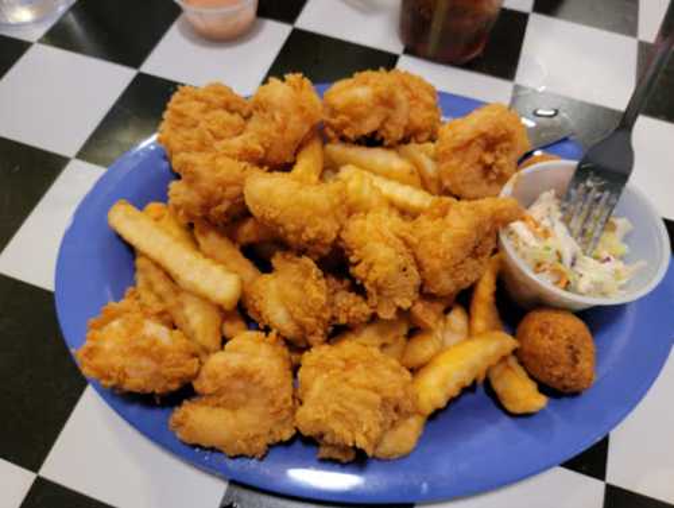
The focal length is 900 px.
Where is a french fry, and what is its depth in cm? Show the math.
Position in the image: (510, 365)
Opposite edges: (489, 259), (523, 413)
Size in pixels = √((523 - 489)² + (413 - 259)²) = 158 px
Actual size ≈ 6.7 cm
Depth = focal length × actual size / size in pixels = 900 × 6.7 / 158 = 38.2 cm
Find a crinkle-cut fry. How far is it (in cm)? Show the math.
Position in the image: (175, 256)
Opposite edges: (109, 210), (237, 301)
Size in pixels = √((237 - 109)² + (301 - 210)²) = 157 px
Actual size ≈ 6.7 cm
Depth = focal length × actual size / size in pixels = 900 × 6.7 / 157 = 38.4 cm
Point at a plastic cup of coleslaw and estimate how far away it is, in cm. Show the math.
Position in the image: (636, 241)
Opposite edges: (500, 232), (669, 256)
Size in pixels = √((669 - 500)² + (256 - 232)²) = 171 px
Actual size ≈ 7.7 cm
Depth = focal length × actual size / size in pixels = 900 × 7.7 / 171 = 40.5 cm
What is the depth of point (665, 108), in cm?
54.5
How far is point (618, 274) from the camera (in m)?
0.404
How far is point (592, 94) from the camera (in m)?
0.545
